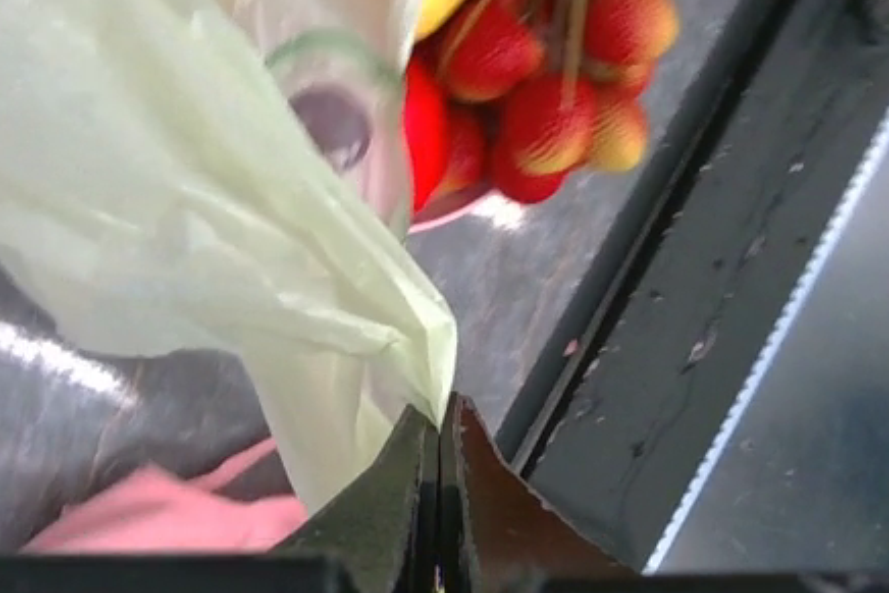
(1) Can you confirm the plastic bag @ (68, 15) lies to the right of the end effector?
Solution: No
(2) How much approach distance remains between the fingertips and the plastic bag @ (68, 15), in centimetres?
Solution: 5.9 centimetres
